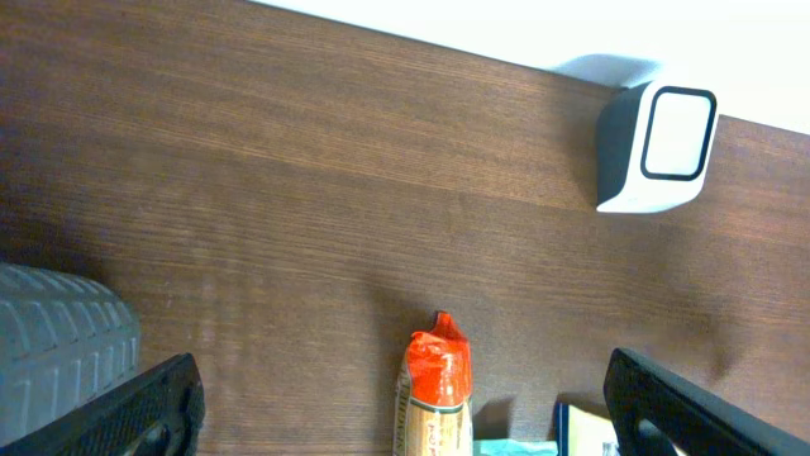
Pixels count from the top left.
[INFO] TCP lateral offset to the grey ribbed bin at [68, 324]: left by 0.191m
[INFO] the grey ribbed bin ahead of fingertips along the tool axis: 0.112m
